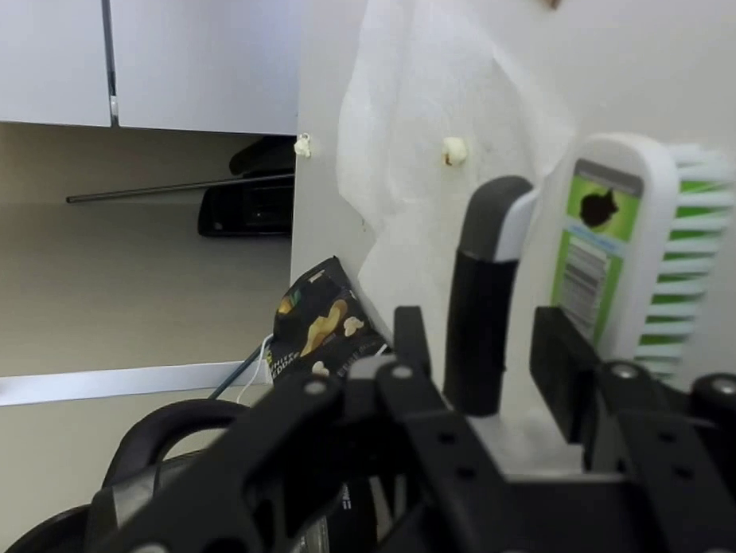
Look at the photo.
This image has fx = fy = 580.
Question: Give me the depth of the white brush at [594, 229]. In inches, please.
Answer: Estimated at 6.4 inches.

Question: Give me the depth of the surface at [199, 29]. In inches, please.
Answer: Estimated at 48.2 inches.

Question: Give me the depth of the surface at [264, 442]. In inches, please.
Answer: Estimated at 4.0 inches.

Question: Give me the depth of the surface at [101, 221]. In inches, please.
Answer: Estimated at 72.5 inches.

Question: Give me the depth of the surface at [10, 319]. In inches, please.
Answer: Estimated at 50.0 inches.

